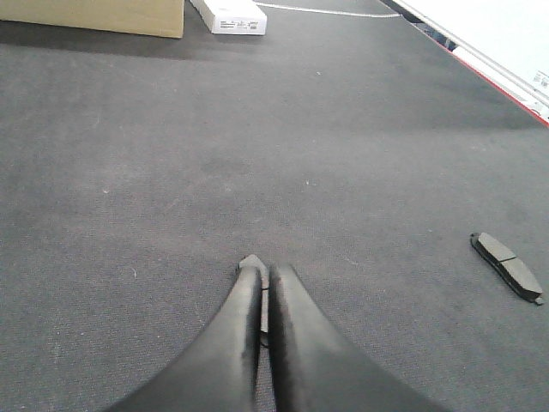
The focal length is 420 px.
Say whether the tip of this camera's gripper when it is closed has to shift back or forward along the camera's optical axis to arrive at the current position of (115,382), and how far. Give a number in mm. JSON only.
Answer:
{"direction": "forward", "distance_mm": 232}

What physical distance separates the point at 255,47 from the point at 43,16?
46.0cm

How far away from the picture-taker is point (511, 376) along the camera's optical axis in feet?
1.385

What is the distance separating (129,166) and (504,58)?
983 millimetres

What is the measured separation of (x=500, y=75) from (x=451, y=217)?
671 mm

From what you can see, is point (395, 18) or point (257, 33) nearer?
point (257, 33)

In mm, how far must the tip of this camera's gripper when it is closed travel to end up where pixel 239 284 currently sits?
15

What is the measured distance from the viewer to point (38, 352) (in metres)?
0.360

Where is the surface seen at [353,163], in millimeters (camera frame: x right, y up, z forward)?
(144, 38, 683)

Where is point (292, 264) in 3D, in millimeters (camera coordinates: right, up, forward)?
(32, -90, 489)

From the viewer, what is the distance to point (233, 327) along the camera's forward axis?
0.270 ft

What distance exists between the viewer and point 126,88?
756 mm

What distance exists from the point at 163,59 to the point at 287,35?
1.273 feet

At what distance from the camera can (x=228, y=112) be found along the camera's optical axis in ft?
2.458

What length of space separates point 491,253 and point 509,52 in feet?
2.433

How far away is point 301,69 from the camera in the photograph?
3.133 ft

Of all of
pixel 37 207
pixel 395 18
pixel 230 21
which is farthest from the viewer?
pixel 395 18

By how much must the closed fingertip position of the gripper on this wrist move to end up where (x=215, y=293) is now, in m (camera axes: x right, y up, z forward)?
(-0.051, -0.080, 0.319)

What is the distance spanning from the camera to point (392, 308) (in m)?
0.464

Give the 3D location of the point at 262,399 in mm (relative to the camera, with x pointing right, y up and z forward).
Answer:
(-1, -181, 363)

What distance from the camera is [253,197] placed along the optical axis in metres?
0.574

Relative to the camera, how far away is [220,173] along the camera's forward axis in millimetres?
604

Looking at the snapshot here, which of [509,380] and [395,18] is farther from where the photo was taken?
[395,18]

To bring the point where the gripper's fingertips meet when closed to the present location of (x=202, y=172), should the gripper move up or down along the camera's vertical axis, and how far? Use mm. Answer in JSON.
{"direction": "up", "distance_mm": 50}

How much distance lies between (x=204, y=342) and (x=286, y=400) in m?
0.019

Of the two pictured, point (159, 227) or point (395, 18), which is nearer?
point (159, 227)

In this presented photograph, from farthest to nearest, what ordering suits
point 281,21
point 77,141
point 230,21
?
1. point 281,21
2. point 230,21
3. point 77,141
